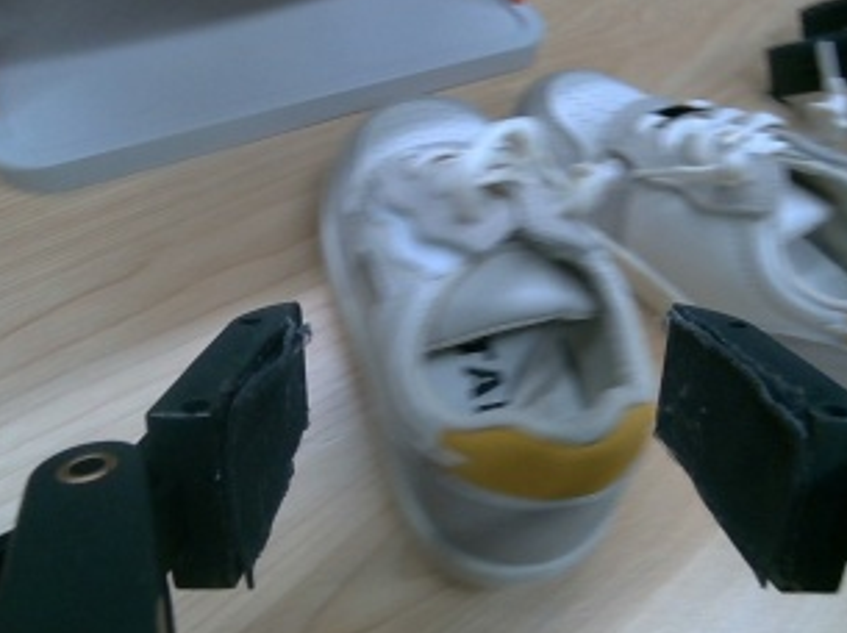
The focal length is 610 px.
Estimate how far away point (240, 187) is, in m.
0.227
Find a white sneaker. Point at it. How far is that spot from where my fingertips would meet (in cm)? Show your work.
Where the fingertips would meet: pixel (479, 351), depth ≈ 11.4 cm
White sneaker: pixel (495, 331), depth ≈ 15.5 cm
Forward = object depth − fingertip depth = 15.5 − 11.4 = 4.1 cm
Right of the fingertips ≈ 0.8 cm
Down from the fingertips ≈ -0.2 cm
Distance = √(forward² + right² + down²) = √(4.1² + 0.8² + (-0.2)²) = 4.2 cm
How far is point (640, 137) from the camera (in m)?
0.192
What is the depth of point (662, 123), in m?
0.191
